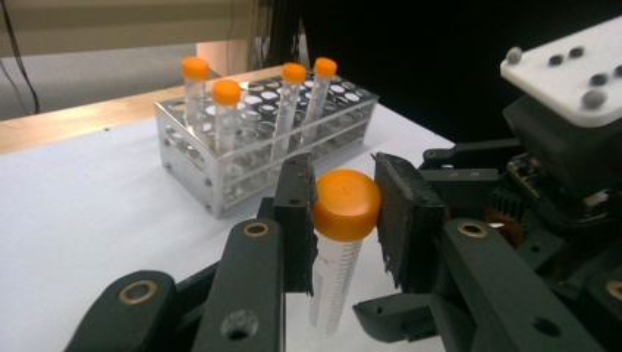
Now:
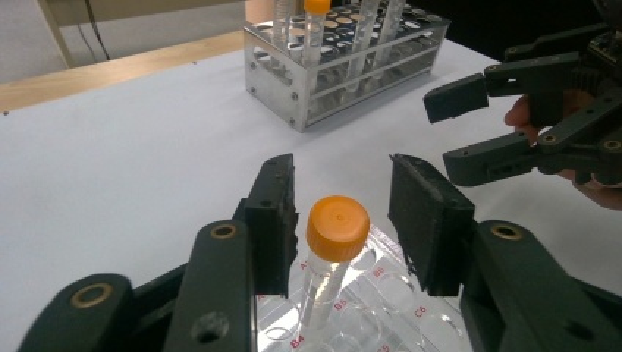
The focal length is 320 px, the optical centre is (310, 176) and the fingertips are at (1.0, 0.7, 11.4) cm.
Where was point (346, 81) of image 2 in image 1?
[270, 162]
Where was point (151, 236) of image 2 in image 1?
out of view
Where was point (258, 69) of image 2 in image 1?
[172, 147]
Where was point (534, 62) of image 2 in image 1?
[454, 175]
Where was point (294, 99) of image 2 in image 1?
[207, 185]
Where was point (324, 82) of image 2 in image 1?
[243, 166]
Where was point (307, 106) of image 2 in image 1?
[221, 192]
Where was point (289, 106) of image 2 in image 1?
[204, 191]
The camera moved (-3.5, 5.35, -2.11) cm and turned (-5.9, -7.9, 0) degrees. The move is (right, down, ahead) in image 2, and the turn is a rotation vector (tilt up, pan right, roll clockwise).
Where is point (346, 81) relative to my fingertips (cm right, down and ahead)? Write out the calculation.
Same point in image 1: (270, 162)
Lens distortion: small
Without the rotation = (270, 162) rotated by (5.9, 7.9, 0) degrees = (314, 129)
Shift in y = 129 − 81 = 48 px
Pixels from centre = 129 − 176 = -47 px
Depth = (focal length × move down − pixels from centre × move ahead) / shift = (320 × 5.35 − (-47) × (-2.11)) / 48 = (1712 − 99.17) / 48 = 1612.83 / 48 = 33.6 cm
Right of the camera = (x − centre x) × depth / focal length = (346 − 310) × 33.6 / 320 = 3.8 cm
Down from the camera = (y − centre y) × depth / focal length = (81 − 176) × 33.6 / 320 = -10.0 cm
From the fingertips = (right, down, depth) − fingertips = (3.8, -10.0, 33.6) − (1.0, 0.7, 11.4) = (2.8, -10.7, 22.2) cm
If I closed now, would that point be between the fingertips? no
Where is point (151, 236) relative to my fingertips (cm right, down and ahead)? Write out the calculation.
Same point in image 1: out of view, so can't triangulate
Estimated depth ≈ 23.2 cm
Right of the camera = (x − centre x) × depth / focal length = (151 − 310) × 23.2 / 320 = -11.5 cm
Down from the camera = (y − centre y) × depth / focal length = (236 − 176) × 23.2 / 320 = 4.3 cm
From the fingertips = (right, down, depth) − fingertips = (-11.5, 4.3, 23.2) − (1.0, 0.7, 11.4) = (-12.5, 3.6, 11.8) cm
If I closed now, would that point be between the fingertips? no
